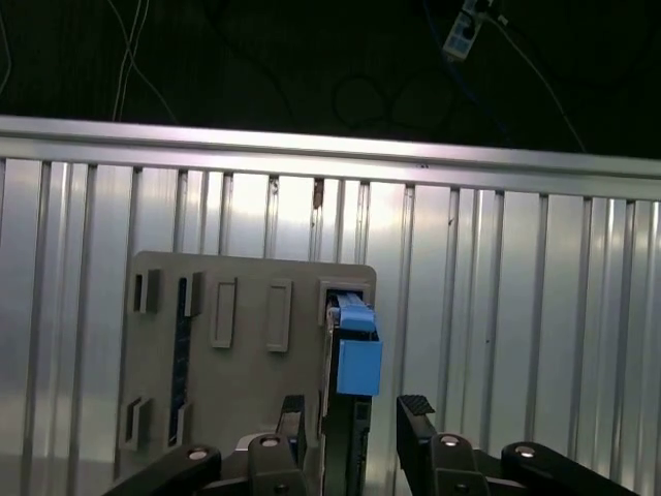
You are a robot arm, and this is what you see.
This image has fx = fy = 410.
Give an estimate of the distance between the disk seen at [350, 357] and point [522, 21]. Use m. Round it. 1.35 m
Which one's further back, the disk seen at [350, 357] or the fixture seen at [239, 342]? the fixture
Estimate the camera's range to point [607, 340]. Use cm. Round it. 36 cm
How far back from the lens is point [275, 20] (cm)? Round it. 119 cm
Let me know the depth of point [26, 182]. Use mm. 356 mm
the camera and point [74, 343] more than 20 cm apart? yes
